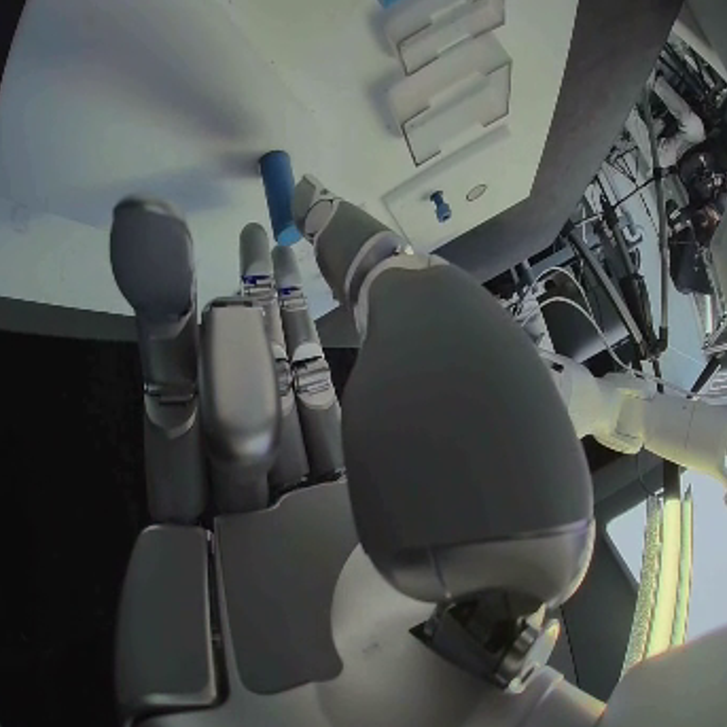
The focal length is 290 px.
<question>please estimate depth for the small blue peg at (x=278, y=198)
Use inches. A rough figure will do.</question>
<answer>5 in</answer>
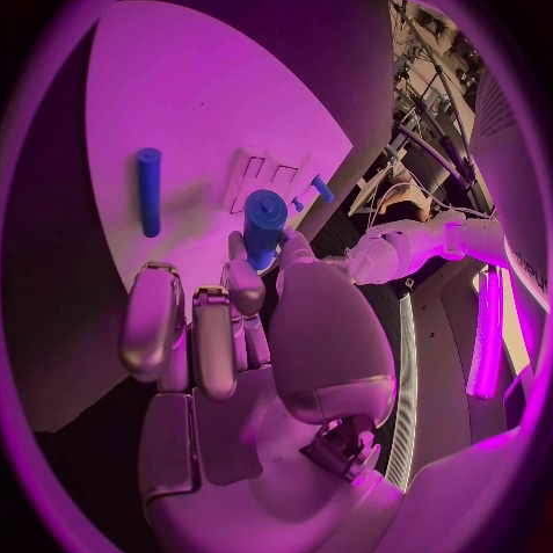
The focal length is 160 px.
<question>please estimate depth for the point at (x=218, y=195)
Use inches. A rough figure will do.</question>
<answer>5 in</answer>
